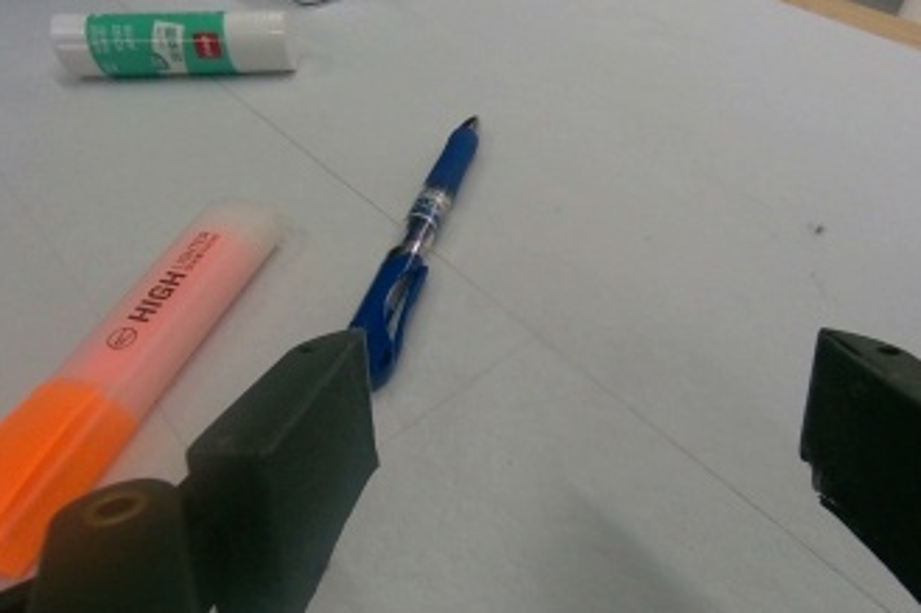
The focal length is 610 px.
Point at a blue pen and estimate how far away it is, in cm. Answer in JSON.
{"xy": [384, 312], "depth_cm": 17.3}
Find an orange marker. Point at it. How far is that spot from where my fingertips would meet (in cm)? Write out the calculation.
Where the fingertips would meet: pixel (581, 367), depth ≈ 11.2 cm
Orange marker: pixel (37, 463), depth ≈ 13.1 cm
Ahead = object depth − fingertip depth = 13.1 − 11.2 = 1.9 cm
Right of the fingertips ≈ -11.6 cm
Down from the fingertips ≈ 2.2 cm
Total distance = √(ahead² + right² + down²) = √(1.9² + (-11.6)² + 2.2²) = 12.0 cm
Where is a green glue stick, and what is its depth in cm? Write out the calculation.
Location: (194, 43)
Opposite edges: (54, 47), (289, 41)
Size in the image = √((289 − 54)² + (47 − 41)²) = 235 px
True size ≈ 9.7 cm
Depth = focal length × true size ÷ size in the image = 610 × 9.7 ÷ 235 = 25.2 cm
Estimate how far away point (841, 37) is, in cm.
33.8
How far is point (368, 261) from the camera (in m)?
0.201
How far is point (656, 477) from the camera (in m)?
0.153
